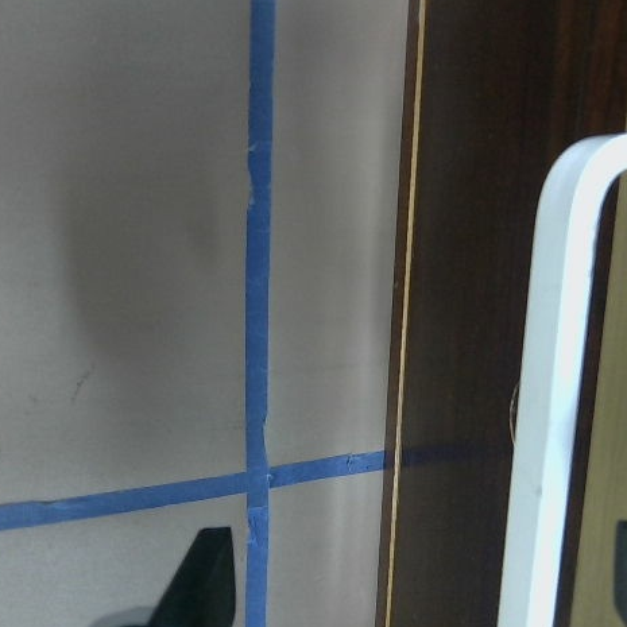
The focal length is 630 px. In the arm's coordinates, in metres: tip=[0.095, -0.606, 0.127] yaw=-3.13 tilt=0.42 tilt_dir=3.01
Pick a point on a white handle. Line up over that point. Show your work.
White handle: at (579, 180)
Spot straight below the gripper: (280, 397)
Gap right in the picture ≈ 0.025 m
Gap up in the picture ≈ 0.089 m
Picture right, in the arm's axes = (cos(yaw), sin(yaw)) = (cos(-3.13), sin(-3.13)) = (-1.000, -0.012)
Picture up, in the arm's axes = (-sin(yaw), cos(yaw)) = (0.012, -1.000)
Move = gap right × picture right + gap up × picture up = 0.025 × (-1.000, -0.012) + 0.089 × (0.012, -1.000) = (-0.024, -0.089) m
New position = tip + move = (0.095, -0.606) + (-0.024, -0.089) = (0.071, -0.695) m
Length of the move = √((-0.024)² + (-0.089)²) = 0.092 m
Lined up before moving (within 0.02 m)? 0.092 ≥ 0.02, so no
